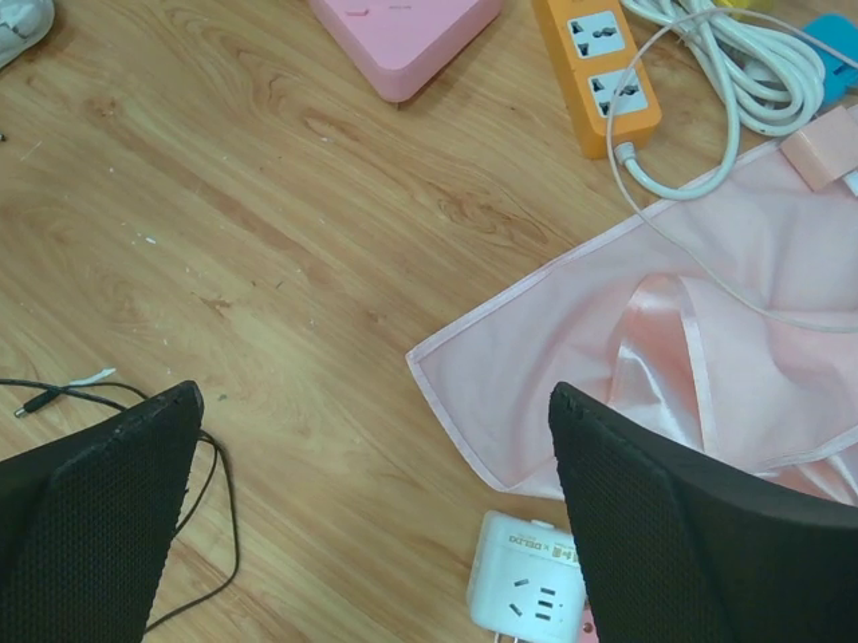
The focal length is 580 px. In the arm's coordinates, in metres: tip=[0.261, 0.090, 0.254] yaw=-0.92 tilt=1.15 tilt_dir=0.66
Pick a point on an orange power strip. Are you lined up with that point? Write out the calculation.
Orange power strip: pixel (589, 40)
Where the gripper would land if lowered vertically: (399, 449)
Offset right in the picture ≈ 0.137 m
Offset up in the picture ≈ 0.282 m
Picture right, in the arm's axes = (cos(yaw), sin(yaw)) = (cos(-0.92), sin(-0.92)) = (0.606, -0.796)
Picture up, in the arm's axes = (-sin(yaw), cos(yaw)) = (0.796, 0.606)
Move = offset right * picture right + offset up * picture up = 0.137 * (0.606, -0.796) + 0.282 * (0.796, 0.606) = (0.307, 0.062) m
Goal = tip + move = (0.261, 0.090) + (0.307, 0.062) = (0.568, 0.152) m
Length of the move = sqrt(0.307^2 + 0.062^2) = 0.313 m
Lined up (within 0.02 m)? 0.313 >= 0.02, so no
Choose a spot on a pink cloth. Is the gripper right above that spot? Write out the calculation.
Pink cloth: pixel (830, 411)
Where the gripper would land if lowered vertically: (399, 449)
Offset right in the picture ≈ 0.252 m
Offset up in the picture ≈ 0.018 m
Picture right, in the arm's axes = (cos(yaw), sin(yaw)) = (cos(-0.92), sin(-0.92)) = (0.606, -0.796)
Picture up, in the arm's axes = (-sin(yaw), cos(yaw)) = (0.796, 0.606)
Move = offset right * picture right + offset up * picture up = 0.252 * (0.606, -0.796) + 0.018 * (0.796, 0.606) = (0.167, -0.190) m
Goal = tip + move = (0.261, 0.090) + (0.167, -0.190) = (0.428, -0.100) m
Length of the move = sqrt(0.167^2 + (-0.190)^2) = 0.253 m
Lined up (within 0.02 m)? 0.253 >= 0.02, so no
